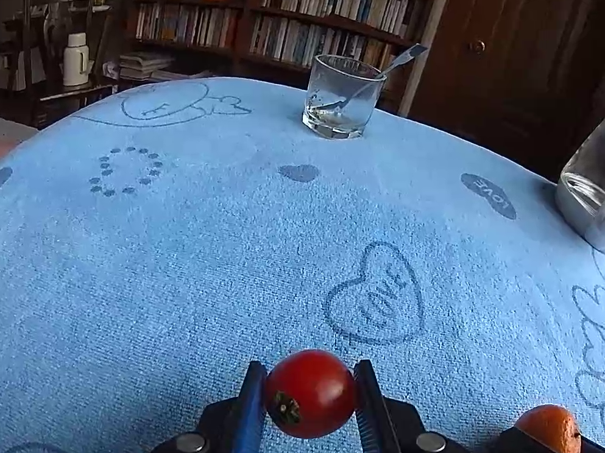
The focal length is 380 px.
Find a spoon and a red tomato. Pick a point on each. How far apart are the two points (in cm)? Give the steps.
Spoon: at (413, 51), depth ≈ 28.3 cm
Red tomato: at (308, 391), depth ≈ 10.4 cm
Gap in the image plane ≈ 25.2 cm
Depth gap = 28.3 − 10.4 = 17.9 cm
Total distance = √(gap in the image plane² + depth gap²) = √(25.2² + 17.9²) = 30.9 cm
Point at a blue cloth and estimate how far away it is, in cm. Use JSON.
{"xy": [173, 235], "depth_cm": 19.9}
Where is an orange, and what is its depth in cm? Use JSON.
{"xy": [552, 425], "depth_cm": 13.2}
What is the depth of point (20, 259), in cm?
15.4
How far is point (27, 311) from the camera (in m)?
0.137
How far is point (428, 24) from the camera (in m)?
1.323
